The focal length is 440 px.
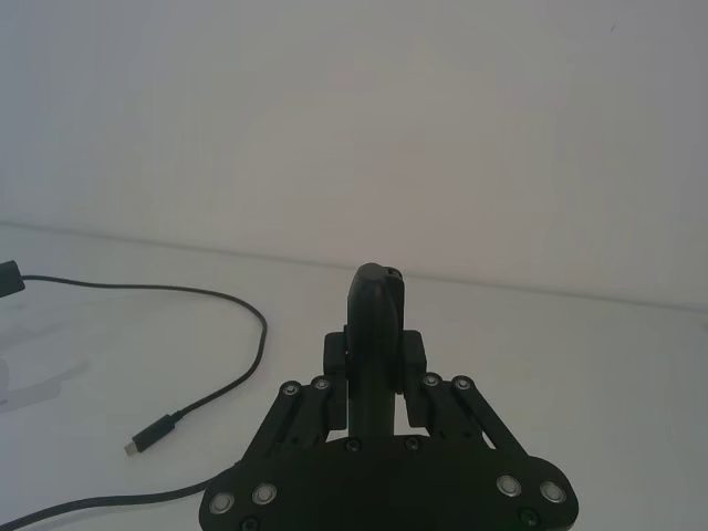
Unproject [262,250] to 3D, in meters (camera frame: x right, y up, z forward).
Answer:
(-0.128, 0.021, 0.599)

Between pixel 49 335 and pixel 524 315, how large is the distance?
454 millimetres

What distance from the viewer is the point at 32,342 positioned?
38.3cm

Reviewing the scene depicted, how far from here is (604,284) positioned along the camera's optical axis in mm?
517

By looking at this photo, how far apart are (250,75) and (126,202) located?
274mm

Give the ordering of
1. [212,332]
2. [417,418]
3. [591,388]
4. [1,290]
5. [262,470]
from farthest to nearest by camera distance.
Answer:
[212,332], [591,388], [1,290], [417,418], [262,470]

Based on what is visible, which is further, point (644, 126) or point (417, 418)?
point (644, 126)

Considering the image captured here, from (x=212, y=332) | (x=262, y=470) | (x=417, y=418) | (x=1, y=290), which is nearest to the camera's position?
(x=262, y=470)

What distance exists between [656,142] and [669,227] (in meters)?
0.098

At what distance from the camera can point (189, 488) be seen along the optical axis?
25.6cm

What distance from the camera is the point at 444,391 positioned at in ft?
0.475

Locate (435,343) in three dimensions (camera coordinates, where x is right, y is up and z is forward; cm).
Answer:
(7.2, -7.1, 39.5)

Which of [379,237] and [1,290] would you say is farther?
[379,237]

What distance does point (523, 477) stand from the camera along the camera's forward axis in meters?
0.103

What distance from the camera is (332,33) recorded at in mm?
453

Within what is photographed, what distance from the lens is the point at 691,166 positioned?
0.441 metres

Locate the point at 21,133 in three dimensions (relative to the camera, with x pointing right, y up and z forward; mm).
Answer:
(-460, 182, 592)

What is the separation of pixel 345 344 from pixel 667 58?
17.55 inches

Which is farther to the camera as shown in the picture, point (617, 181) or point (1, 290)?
point (617, 181)

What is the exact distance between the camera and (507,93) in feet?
1.479

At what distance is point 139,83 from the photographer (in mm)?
523

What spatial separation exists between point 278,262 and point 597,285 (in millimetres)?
396

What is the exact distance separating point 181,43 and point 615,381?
1.822 feet
